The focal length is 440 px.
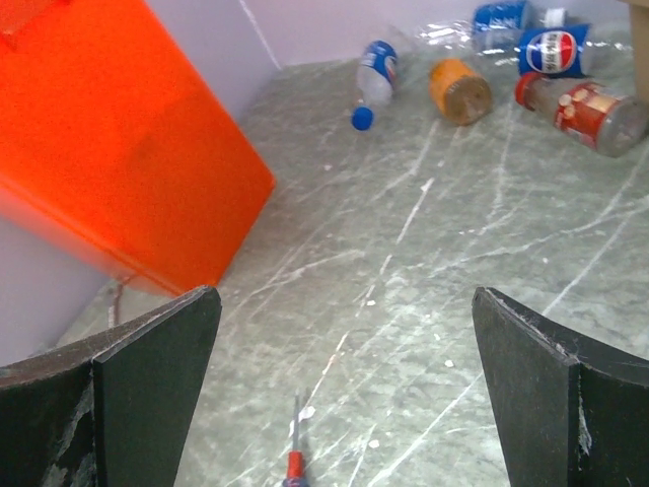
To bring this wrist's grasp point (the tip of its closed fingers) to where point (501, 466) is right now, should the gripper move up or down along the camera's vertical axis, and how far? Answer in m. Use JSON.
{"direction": "down", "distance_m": 0.148}

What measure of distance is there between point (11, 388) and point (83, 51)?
0.49 metres

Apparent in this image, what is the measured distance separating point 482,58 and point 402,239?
0.968ft

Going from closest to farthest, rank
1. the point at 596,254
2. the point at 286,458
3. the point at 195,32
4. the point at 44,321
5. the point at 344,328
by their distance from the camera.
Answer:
the point at 596,254, the point at 286,458, the point at 344,328, the point at 44,321, the point at 195,32

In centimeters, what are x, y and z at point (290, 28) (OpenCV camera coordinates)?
(-6.6, -42.3, 87.2)

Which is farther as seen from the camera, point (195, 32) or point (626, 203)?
point (195, 32)

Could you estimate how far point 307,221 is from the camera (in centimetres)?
60.2

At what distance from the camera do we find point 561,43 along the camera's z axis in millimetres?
480

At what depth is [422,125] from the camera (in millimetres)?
601

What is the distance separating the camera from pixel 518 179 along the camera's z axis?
463 mm

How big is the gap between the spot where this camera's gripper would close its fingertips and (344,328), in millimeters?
325

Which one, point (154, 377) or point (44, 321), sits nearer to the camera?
point (154, 377)

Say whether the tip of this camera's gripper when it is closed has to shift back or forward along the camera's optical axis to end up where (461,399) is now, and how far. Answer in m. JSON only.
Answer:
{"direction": "forward", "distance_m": 0.210}

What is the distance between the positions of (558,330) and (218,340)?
501 mm

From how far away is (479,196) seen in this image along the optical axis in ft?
1.56

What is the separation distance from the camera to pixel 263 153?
0.77 m

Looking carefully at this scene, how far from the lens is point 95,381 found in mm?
86

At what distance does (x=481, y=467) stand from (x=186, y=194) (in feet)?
1.47

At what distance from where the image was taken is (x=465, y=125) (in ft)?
1.82

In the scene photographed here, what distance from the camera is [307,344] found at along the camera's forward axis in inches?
18.78

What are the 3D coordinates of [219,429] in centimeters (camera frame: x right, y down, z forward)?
(-10.9, 19.5, 47.2)

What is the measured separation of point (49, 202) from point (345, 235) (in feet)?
1.04

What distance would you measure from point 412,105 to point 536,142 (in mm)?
216

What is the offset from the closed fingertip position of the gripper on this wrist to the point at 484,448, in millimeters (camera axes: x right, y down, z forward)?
(116, 140, 179)

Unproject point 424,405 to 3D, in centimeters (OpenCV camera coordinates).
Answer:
(8.6, 13.9, 37.3)

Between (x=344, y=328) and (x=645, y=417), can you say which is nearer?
(x=645, y=417)

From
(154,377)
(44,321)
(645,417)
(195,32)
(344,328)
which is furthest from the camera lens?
(195,32)
